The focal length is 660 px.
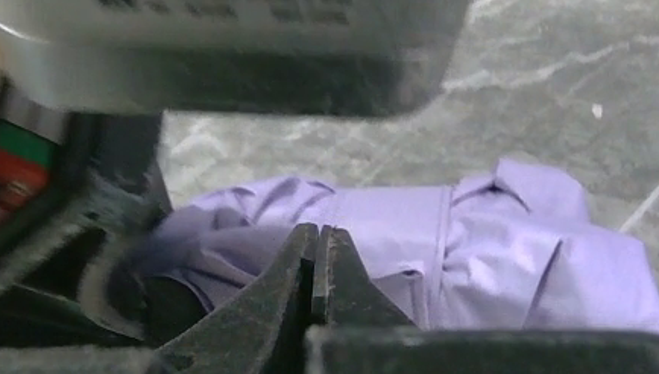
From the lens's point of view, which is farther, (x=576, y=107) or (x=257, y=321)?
(x=576, y=107)

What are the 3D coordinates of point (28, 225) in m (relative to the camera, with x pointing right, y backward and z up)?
(-0.039, -0.085, -0.005)

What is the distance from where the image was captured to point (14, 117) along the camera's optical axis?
78 millimetres

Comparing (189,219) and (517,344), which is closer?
(517,344)

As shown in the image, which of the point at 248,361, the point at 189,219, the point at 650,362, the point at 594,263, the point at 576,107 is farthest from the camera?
the point at 576,107

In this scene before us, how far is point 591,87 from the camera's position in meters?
0.231

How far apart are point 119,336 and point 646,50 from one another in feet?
0.653

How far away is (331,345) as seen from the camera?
0.115ft

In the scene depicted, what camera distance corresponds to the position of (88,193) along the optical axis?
0.275 feet

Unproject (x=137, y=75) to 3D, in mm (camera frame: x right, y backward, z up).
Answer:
(-18, -60, 10)

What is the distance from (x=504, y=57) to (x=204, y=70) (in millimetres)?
206

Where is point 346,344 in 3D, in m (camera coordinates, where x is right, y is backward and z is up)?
(0.001, -0.035, -0.008)

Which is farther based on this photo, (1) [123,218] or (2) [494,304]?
(2) [494,304]

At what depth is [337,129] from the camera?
250 millimetres

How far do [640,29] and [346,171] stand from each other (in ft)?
0.393

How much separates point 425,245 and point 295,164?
4.02 inches

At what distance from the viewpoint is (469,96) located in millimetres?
242

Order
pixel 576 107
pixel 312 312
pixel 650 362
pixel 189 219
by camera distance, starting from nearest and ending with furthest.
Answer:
pixel 650 362
pixel 312 312
pixel 189 219
pixel 576 107

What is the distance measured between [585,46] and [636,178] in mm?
58

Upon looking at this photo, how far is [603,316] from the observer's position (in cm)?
13.5

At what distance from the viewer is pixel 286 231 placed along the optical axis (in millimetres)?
161

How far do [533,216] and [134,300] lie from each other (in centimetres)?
9.2

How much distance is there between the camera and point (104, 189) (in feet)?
0.278
